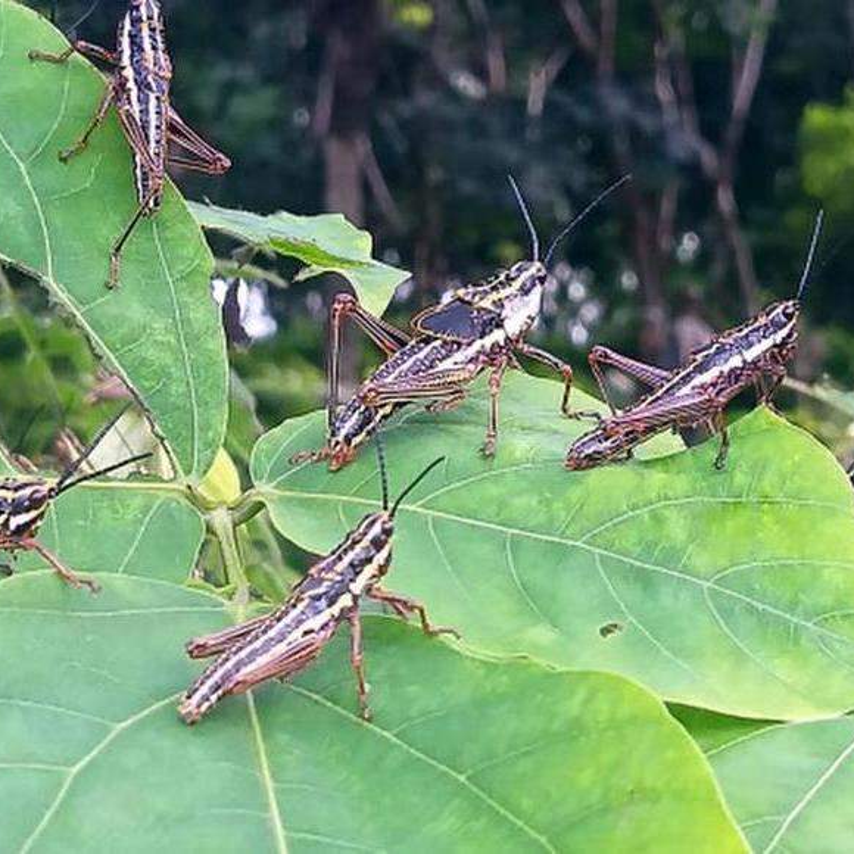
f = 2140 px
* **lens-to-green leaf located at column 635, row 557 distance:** 12.3 in
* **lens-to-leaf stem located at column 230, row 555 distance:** 13.4 in
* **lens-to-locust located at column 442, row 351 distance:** 14.0 in
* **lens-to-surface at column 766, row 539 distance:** 12.3 in
